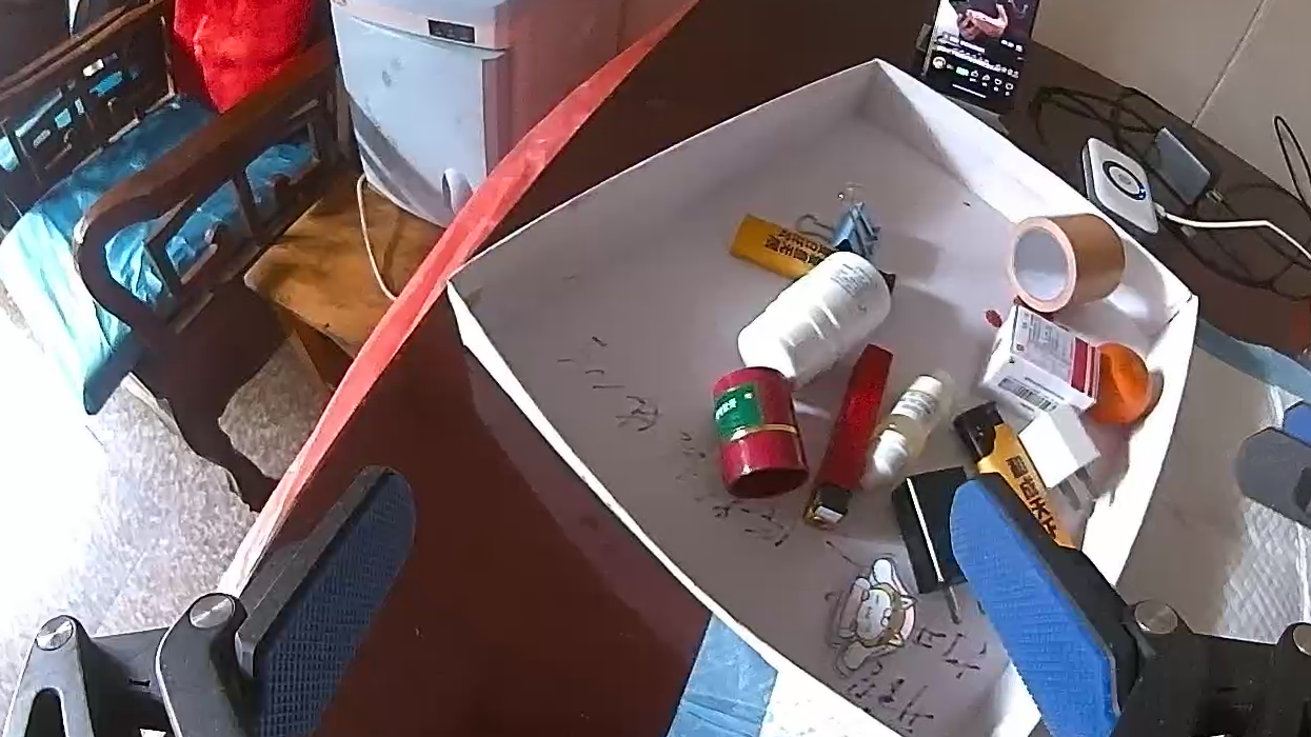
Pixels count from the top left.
the red can at (762, 459) len (centimeters)	4.6
the red can at (762, 459) est. width (centimeters)	2.8
closest between the white bottle at (827, 312) and the red can at (762, 459)	red can
the brown tape roll at (1067, 259) depth value (centimeters)	28.2
